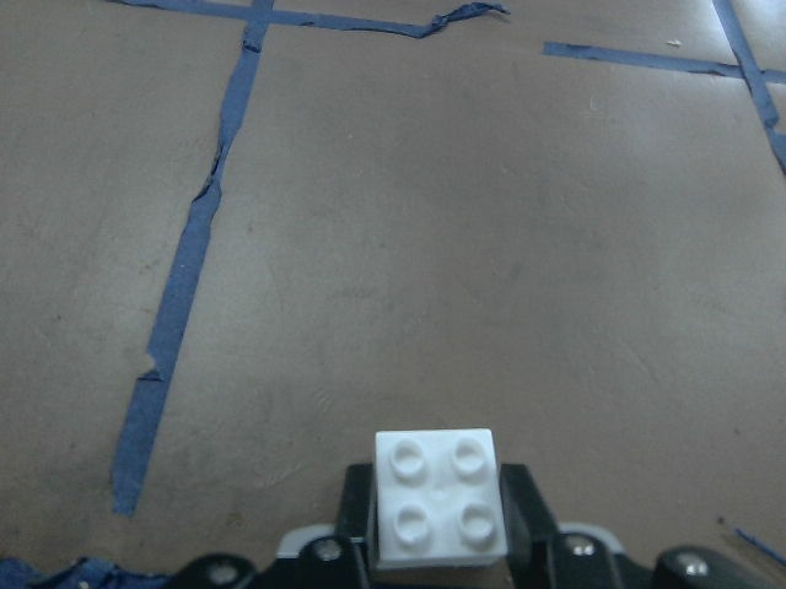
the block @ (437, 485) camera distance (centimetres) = 14.3
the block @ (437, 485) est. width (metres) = 0.031
